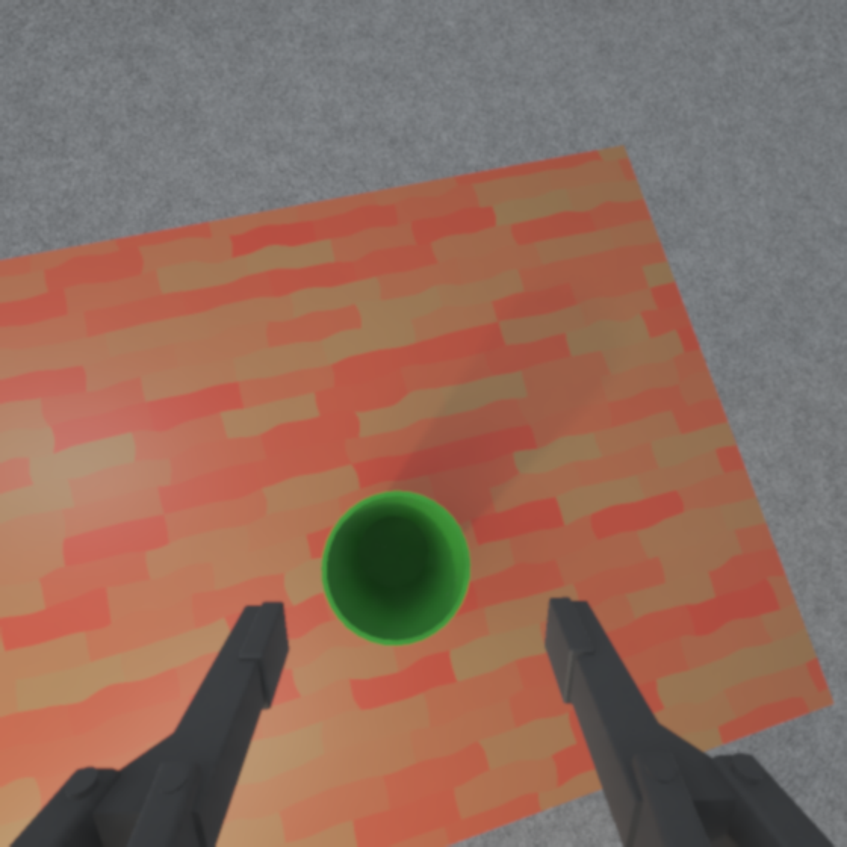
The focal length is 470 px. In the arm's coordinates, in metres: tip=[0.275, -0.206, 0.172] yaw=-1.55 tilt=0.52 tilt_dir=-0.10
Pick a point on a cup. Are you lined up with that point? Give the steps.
Cup: at (395, 567)
Where the gripper would land: (396, 548)
Offset right in the image: about 0.000 m
Offset up in the image: about -0.015 m
Image right, in the arm's axes = (cos(yaw), sin(yaw)) = (cos(-1.55), sin(-1.55)) = (0.021, -1.000)
Image up, in the arm's axes = (-sin(yaw), cos(yaw)) = (1.000, 0.021)
Move = offset right * image right + offset up * image up = 0.000 * (0.021, -1.000) + (-0.015) * (1.000, 0.021) = (-0.015, 0.000) m
Target = tip + move = (0.275, -0.206) + (-0.015, 0.000) = (0.260, -0.206) m
Distance to move = sqrt((-0.015)^2 + 0.000^2) = 0.015 m
Lined up (within 0.02 m)? 0.015 < 0.02, so yes
